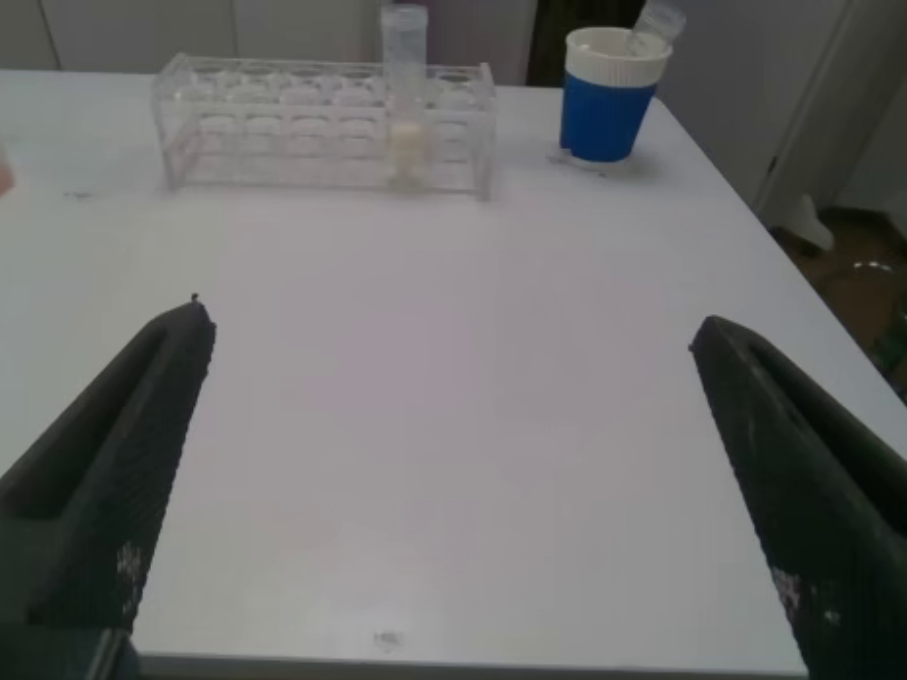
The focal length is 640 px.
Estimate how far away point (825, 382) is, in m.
0.333
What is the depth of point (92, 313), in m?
0.357
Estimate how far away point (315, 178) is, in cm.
47.7
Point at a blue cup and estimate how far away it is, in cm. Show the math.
Position in the image: (610, 79)
Edges: (563, 93), (649, 100)
Apparent size = √((649 − 563)² + (100 − 93)²) = 86 px
Real size ≈ 6.3 cm
Distance from the camera = focal length × real size ÷ apparent size = 640 × 6.3 ÷ 86 = 46.9 cm
